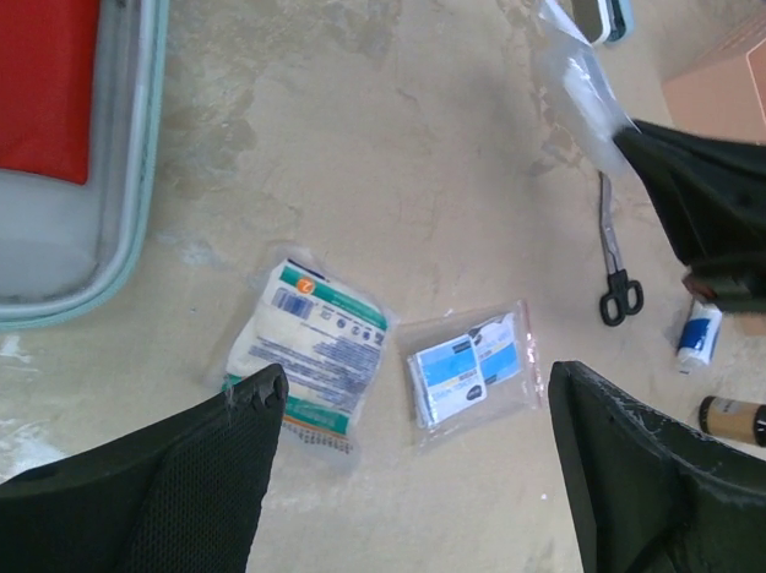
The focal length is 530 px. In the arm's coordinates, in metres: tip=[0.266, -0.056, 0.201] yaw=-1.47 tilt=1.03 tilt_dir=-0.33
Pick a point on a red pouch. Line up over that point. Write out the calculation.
Red pouch: at (12, 33)
Spot straight below the gripper: (251, 344)
Offset right in the image ≈ -0.108 m
Offset up in the image ≈ 0.134 m
Image right, in the arm's axes = (cos(yaw), sin(yaw)) = (cos(-1.47), sin(-1.47)) = (0.101, -0.995)
Image up, in the arm's axes = (-sin(yaw), cos(yaw)) = (0.995, 0.101)
Move = offset right · image right + offset up · image up = -0.108 · (0.101, -0.995) + 0.134 · (0.995, 0.101) = (0.122, 0.121) m
Target = tip + move = (0.266, -0.056) + (0.122, 0.121) = (0.388, 0.065) m
Length of the move = √(0.122² + 0.121²) = 0.172 m
Lined up before the move (within 0.02 m)? 0.172 ≥ 0.02, so no
